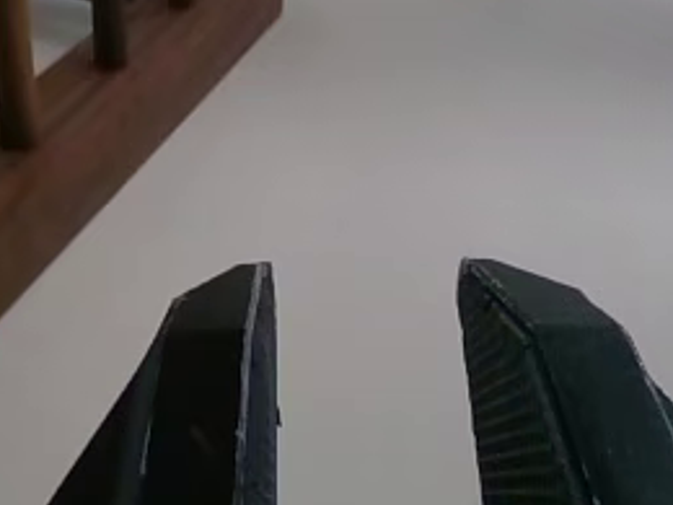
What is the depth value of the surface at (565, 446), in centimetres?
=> 7.1 cm
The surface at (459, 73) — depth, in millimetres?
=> 279 mm
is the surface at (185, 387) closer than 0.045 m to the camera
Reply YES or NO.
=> NO
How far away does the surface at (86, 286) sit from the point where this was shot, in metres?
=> 0.197 m
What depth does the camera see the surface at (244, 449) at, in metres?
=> 0.071 m
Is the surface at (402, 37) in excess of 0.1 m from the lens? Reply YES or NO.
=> YES
